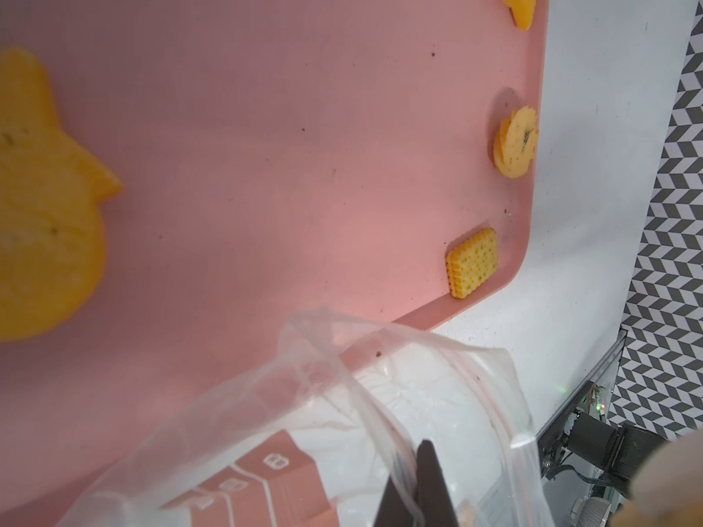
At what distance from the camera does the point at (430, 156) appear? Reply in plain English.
Relative to the camera, the point at (430, 156) sits at a depth of 0.17 m.

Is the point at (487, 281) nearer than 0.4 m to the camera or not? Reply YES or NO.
YES.

